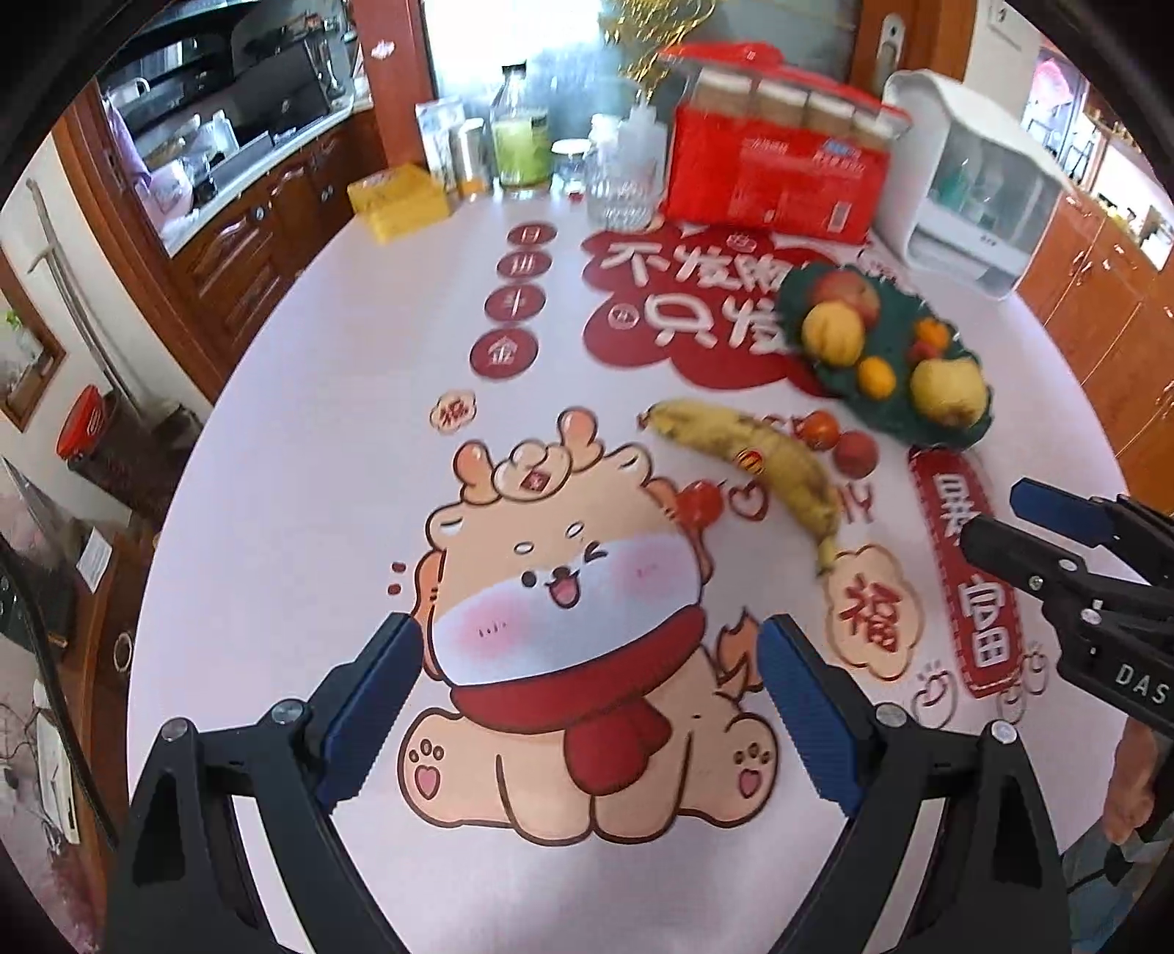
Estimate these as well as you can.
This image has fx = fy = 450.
Tell me the distance between the camera and the red apple @ (x=845, y=286).
[A] 146 millimetres
[B] 308 millimetres

B

At what distance from the camera does the cherry tomato @ (x=703, y=501) appear?
[A] 514 millimetres
[B] 363 millimetres
[C] 257 millimetres

C

What's the cherry tomato @ (x=703, y=501)'s width?
[A] 57 millimetres
[B] 17 millimetres
[C] 106 millimetres
[D] 31 millimetres

D

Which sits closer to the camera, the small red fruit @ (x=858, y=455) or the yellow box @ (x=401, y=200), in this frame?
[A] the yellow box
[B] the small red fruit

B

